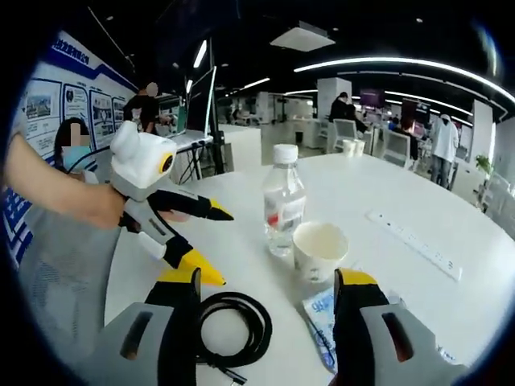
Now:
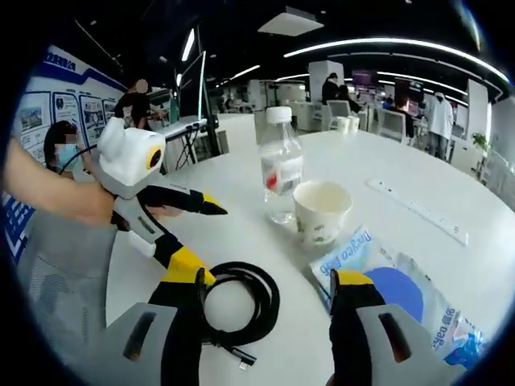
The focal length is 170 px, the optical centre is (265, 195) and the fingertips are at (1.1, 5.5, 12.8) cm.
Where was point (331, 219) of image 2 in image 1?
[327, 264]
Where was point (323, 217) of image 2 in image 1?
[319, 262]
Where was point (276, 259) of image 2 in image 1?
[272, 291]
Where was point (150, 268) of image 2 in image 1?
[153, 273]
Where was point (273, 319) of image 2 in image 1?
[265, 346]
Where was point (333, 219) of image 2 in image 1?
[328, 264]
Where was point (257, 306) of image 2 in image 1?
[250, 335]
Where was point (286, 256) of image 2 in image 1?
[281, 290]
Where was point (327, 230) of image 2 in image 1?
[322, 272]
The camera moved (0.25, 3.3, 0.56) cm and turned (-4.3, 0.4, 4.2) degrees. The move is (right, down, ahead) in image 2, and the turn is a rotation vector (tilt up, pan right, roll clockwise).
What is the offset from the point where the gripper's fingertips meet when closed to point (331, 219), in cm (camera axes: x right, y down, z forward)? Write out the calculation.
Match in image 1: (327, 264)
Lens distortion: too large to triangulate
Depth ≈ 16.8 cm
Right of the camera ≈ 7.0 cm
Down from the camera ≈ 2.5 cm
From the fingertips = (right, down, depth) - fingertips = (7.0, 2.5, 16.8) - (1.1, 5.5, 12.8) = (5.9, -3.0, 4.0) cm
Between the fingers? no
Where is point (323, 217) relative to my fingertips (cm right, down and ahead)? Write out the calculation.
Match in image 1: (319, 262)
Lens distortion: too large to triangulate
Depth ≈ 16.7 cm
Right of the camera ≈ 6.0 cm
Down from the camera ≈ 2.2 cm
From the fingertips = (right, down, depth) - fingertips = (6.0, 2.2, 16.7) - (1.1, 5.5, 12.8) = (4.9, -3.3, 3.9) cm
Between the fingers? no
